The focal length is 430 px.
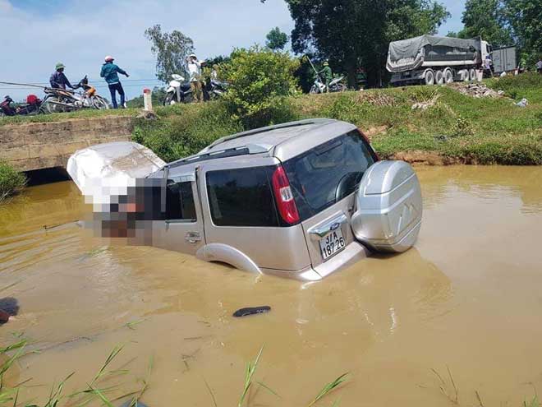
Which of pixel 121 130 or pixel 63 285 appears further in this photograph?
pixel 121 130

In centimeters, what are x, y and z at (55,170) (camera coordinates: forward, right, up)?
(1391, -704, 107)

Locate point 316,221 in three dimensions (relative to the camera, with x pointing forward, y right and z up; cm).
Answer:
(366, 39, -16)

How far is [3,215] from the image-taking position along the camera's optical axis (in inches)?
374

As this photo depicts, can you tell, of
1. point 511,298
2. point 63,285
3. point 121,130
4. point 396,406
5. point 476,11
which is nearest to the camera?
point 396,406

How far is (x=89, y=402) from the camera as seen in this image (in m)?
2.66

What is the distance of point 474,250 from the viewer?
4539 millimetres

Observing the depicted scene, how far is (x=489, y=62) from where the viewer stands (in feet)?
88.9

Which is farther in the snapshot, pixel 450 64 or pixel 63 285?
pixel 450 64

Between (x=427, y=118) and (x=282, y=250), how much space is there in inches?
514

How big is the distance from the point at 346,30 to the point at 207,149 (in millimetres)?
26272

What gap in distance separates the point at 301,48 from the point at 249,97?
69.2 ft

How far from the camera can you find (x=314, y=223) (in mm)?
3648

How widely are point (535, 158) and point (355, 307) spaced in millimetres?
7365

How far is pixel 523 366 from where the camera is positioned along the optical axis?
2.58 meters

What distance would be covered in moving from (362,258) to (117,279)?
272cm

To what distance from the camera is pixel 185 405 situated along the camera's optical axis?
258cm

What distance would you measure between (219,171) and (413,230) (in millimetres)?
1966

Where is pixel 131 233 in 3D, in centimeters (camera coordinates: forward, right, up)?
(520, -170, -36)

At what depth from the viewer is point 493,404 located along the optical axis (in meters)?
2.31

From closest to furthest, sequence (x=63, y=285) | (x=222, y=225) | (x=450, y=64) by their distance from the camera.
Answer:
(x=222, y=225) → (x=63, y=285) → (x=450, y=64)

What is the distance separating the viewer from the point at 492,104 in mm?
17141

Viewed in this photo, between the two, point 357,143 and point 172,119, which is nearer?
point 357,143
